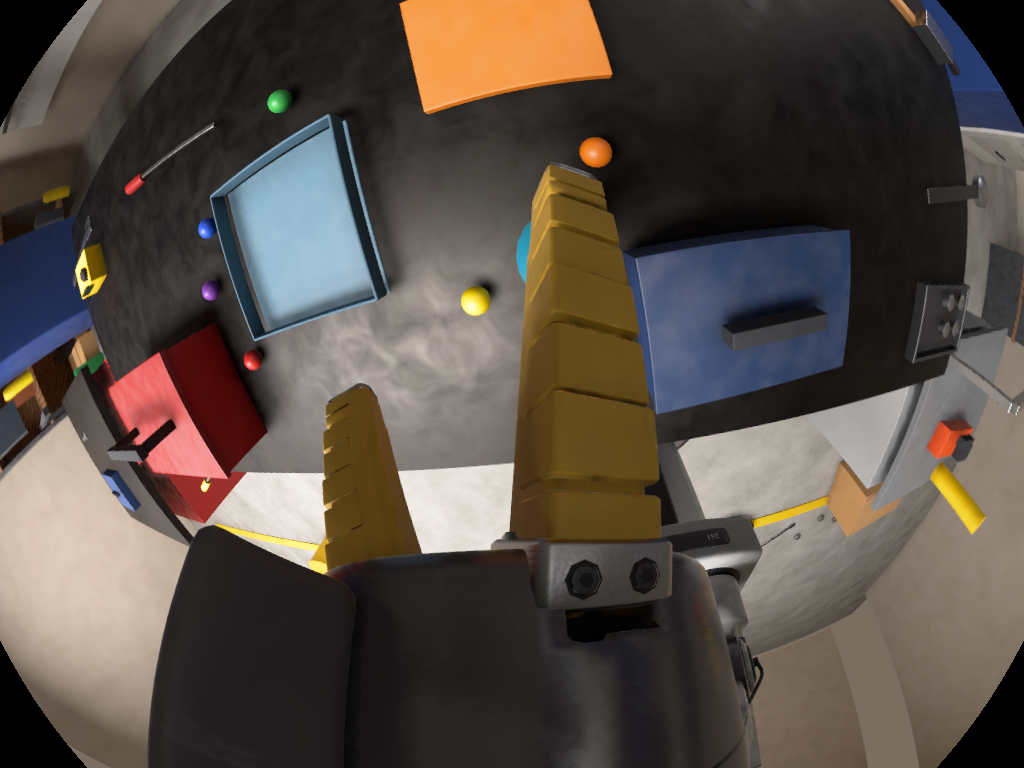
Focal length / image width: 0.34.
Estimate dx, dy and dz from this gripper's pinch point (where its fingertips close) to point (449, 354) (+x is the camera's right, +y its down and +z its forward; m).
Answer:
(-0.071, -0.026, 0.270)

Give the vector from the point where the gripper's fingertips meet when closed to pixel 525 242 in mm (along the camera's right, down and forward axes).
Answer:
(13, -79, 65)

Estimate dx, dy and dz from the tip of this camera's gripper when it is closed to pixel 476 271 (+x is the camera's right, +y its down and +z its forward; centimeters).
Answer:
(-3.4, -11.2, 21.8)

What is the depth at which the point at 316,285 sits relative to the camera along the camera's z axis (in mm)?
376

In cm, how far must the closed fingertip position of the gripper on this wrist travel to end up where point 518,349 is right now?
26.0

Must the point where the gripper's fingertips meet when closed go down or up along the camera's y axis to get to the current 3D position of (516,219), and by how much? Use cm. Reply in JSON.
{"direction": "up", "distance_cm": 16.0}

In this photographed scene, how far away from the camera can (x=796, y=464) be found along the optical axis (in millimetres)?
1442

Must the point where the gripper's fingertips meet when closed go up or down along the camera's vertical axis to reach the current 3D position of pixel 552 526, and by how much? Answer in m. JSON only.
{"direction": "down", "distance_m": 0.027}

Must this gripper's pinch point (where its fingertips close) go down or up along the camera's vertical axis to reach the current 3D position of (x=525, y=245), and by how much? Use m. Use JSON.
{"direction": "up", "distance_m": 0.077}

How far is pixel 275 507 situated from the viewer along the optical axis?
208.5cm

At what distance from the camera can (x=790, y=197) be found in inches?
10.51

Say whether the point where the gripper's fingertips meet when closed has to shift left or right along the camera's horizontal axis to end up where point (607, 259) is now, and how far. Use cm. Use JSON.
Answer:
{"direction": "right", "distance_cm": 2.4}

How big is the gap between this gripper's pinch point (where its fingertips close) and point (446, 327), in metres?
0.269

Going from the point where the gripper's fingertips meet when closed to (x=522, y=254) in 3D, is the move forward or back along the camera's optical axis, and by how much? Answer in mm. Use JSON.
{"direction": "forward", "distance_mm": 69}

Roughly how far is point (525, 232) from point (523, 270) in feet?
0.082

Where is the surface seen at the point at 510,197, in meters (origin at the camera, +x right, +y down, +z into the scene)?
(-0.002, -0.191, 0.318)

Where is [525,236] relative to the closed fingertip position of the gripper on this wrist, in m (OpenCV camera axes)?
(0.013, -0.084, 0.064)

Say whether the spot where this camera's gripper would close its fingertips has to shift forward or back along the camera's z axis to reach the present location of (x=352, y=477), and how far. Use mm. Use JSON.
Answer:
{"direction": "back", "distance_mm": 41}
